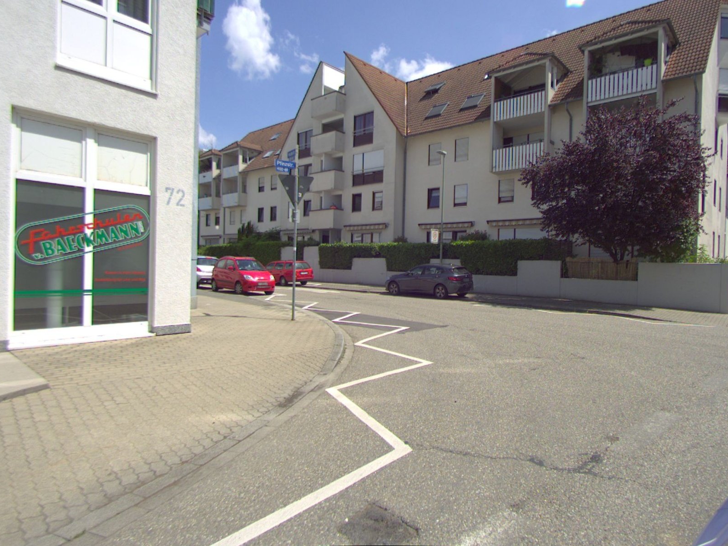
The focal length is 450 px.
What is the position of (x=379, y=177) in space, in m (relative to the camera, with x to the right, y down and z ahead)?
(1.09, -6.23, 30.44)

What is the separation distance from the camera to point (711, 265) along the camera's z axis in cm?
1547

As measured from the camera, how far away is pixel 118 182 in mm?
7690

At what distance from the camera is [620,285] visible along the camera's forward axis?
17.6 metres

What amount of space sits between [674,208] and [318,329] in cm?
1539

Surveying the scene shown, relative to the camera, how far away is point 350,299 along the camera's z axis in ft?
57.7

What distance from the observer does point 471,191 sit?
26.5 meters

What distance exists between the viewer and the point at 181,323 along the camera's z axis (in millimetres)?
8399

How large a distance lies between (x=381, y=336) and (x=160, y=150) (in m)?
5.19

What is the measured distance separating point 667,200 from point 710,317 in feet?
16.3

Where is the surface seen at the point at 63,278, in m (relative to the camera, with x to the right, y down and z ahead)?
(-4.64, 0.08, 7.22)

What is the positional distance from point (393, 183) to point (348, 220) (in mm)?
4719

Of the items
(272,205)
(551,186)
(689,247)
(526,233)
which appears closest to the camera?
(689,247)

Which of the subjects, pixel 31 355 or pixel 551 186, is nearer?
pixel 31 355

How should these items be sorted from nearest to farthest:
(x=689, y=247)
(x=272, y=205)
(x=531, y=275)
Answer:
1. (x=689, y=247)
2. (x=531, y=275)
3. (x=272, y=205)

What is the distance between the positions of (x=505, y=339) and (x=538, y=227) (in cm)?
1654

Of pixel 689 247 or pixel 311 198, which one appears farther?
pixel 311 198

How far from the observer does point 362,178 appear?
3135 centimetres

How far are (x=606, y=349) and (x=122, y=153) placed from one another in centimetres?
896

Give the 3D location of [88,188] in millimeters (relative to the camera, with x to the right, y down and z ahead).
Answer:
(-4370, -1302, 7386)

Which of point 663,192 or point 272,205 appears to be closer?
point 663,192

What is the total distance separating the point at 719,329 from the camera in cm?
1118

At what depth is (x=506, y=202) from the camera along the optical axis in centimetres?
2491
